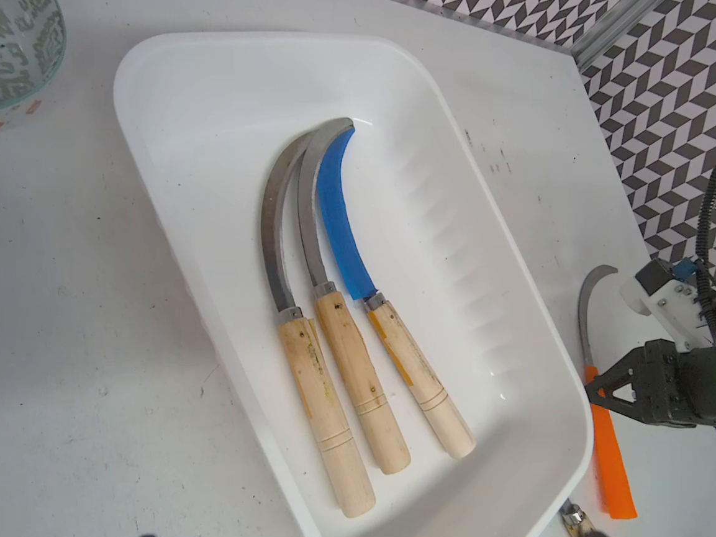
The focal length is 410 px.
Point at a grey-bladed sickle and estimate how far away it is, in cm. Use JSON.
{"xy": [287, 162], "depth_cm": 34.0}
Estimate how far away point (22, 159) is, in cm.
25.2
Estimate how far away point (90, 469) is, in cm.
22.8
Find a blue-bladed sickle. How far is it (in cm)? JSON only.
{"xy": [432, 397], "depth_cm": 33.0}
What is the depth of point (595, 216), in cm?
58.2
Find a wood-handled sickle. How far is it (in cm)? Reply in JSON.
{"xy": [303, 353], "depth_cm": 28.9}
